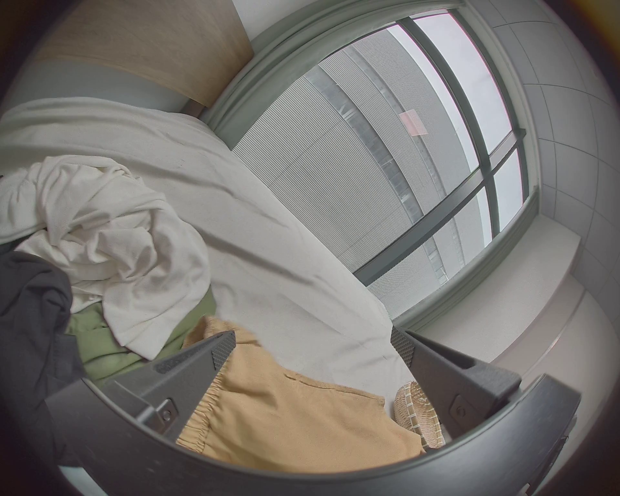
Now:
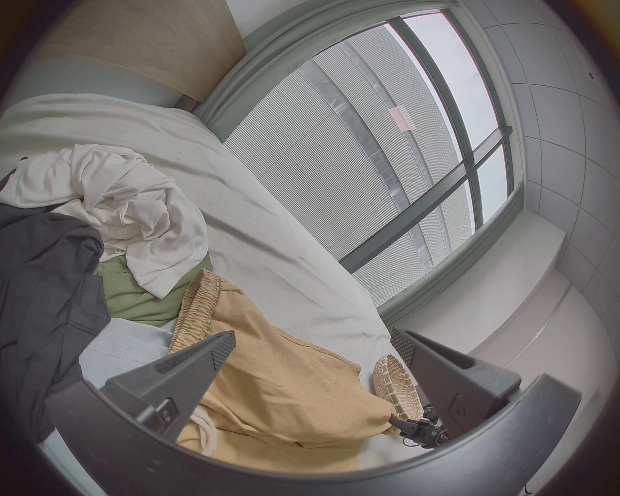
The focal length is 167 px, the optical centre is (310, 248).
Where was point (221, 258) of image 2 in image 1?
[227, 290]
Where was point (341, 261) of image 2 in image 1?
[356, 273]
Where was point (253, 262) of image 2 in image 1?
[265, 290]
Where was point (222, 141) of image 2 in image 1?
[230, 148]
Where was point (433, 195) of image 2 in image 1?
[449, 204]
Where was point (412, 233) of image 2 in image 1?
[426, 242]
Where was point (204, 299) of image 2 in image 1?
hidden
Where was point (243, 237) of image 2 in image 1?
[253, 260]
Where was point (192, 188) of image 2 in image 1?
[194, 201]
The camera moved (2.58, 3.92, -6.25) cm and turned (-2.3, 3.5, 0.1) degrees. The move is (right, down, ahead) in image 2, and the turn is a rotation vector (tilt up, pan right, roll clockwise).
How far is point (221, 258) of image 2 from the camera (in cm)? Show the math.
Match in image 1: (227, 290)
Lens distortion: too large to triangulate
Depth by eye ≈ 30.7 cm
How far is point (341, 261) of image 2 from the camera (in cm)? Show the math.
Match in image 1: (356, 273)
Lens distortion: small
With the camera's turn undone = (356, 273) rotated by (2.3, -3.5, -0.1) degrees = (345, 266)
Parallax in y = 266 − 261 = 5 px, too small to triangulate
Depth by eye ≈ 153.3 cm
